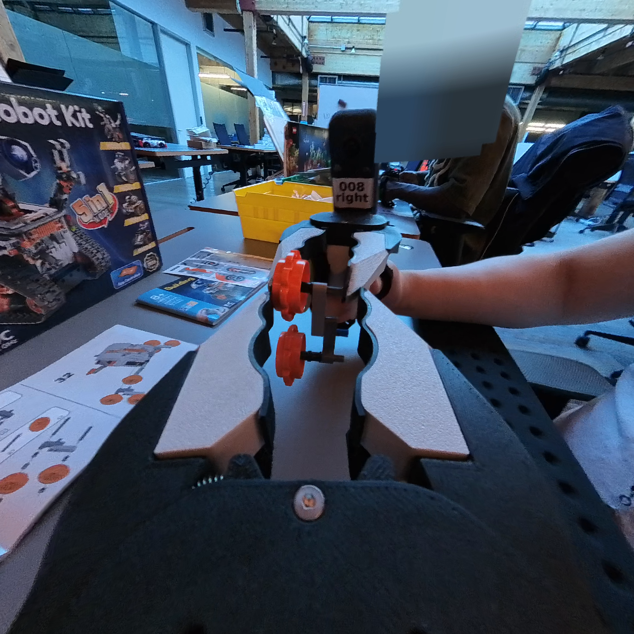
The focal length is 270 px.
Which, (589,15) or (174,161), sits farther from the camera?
(589,15)

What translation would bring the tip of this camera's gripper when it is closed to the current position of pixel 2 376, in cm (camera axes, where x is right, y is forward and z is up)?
(-28.7, 9.1, -6.9)

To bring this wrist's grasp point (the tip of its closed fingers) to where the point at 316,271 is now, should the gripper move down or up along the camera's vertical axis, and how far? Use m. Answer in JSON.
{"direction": "up", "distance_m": 0.026}

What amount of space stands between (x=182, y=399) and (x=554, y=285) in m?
0.394

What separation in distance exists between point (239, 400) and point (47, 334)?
0.354 meters

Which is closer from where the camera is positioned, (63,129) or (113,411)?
(113,411)

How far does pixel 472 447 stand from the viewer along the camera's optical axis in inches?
2.48

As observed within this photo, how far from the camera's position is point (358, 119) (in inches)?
8.46

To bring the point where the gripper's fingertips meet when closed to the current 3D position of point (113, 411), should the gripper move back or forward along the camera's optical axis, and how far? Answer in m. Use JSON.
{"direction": "forward", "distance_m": 0.067}

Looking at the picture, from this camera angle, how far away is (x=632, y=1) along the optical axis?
3586mm

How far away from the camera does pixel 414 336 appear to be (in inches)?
3.89

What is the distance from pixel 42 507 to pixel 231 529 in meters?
0.202

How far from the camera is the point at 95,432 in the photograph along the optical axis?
0.202m

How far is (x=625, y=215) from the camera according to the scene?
12.073 ft

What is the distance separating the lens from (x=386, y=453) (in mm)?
67

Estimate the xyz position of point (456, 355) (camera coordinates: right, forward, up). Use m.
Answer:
(0.150, 0.286, -0.042)

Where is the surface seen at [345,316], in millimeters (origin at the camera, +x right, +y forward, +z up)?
(28, 260, 1)

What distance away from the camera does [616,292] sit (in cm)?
27.9

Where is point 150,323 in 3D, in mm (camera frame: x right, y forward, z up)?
(-205, 326, -8)

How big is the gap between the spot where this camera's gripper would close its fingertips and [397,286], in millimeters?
180

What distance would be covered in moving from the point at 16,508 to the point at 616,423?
451 mm

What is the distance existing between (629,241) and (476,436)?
369 millimetres

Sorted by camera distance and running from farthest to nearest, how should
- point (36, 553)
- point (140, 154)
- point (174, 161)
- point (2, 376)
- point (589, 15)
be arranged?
point (589, 15), point (174, 161), point (140, 154), point (2, 376), point (36, 553)

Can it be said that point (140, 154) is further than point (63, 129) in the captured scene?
Yes

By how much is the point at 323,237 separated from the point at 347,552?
0.661 feet

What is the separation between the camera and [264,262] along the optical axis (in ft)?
1.666

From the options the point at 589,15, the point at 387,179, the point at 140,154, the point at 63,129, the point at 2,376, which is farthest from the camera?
the point at 589,15
